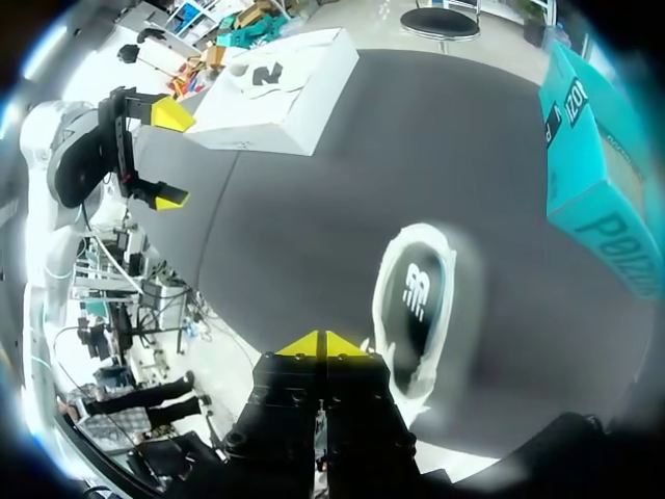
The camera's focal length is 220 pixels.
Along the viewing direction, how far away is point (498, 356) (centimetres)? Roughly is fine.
21 centimetres
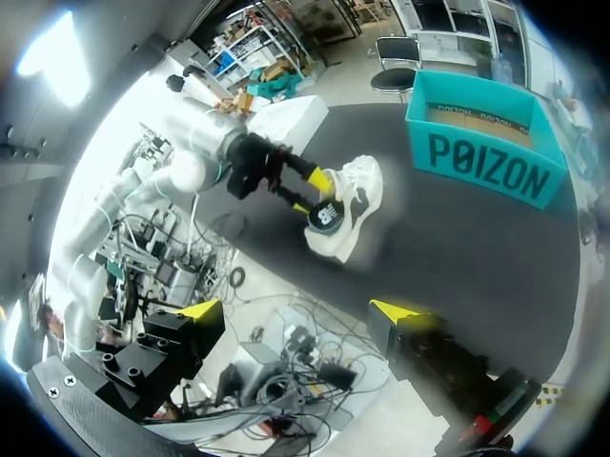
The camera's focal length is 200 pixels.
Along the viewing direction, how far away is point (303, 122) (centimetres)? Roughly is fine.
66 centimetres
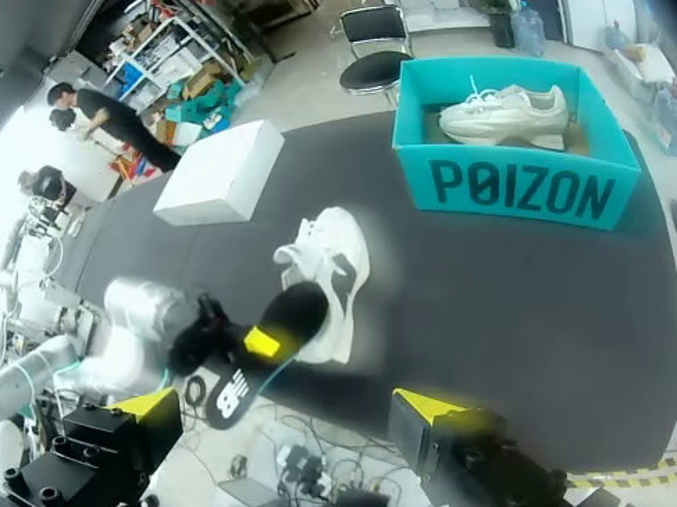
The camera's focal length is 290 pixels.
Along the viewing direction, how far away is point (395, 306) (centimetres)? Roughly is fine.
47 centimetres
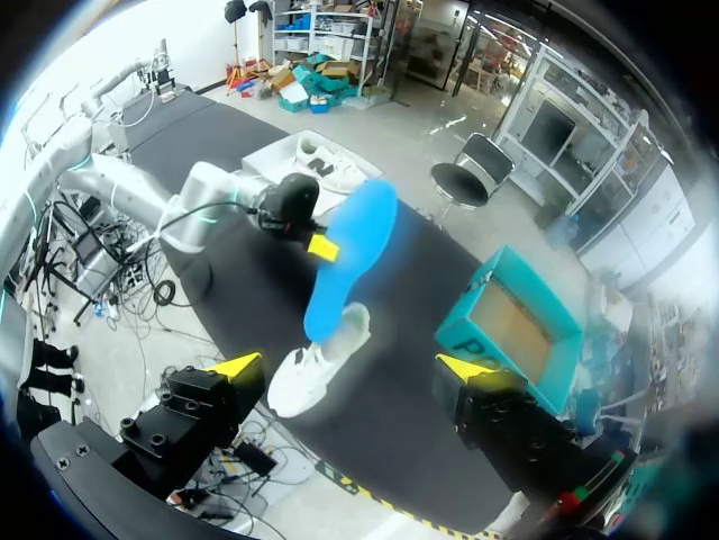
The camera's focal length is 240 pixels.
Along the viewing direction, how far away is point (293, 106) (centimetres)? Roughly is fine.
247 centimetres
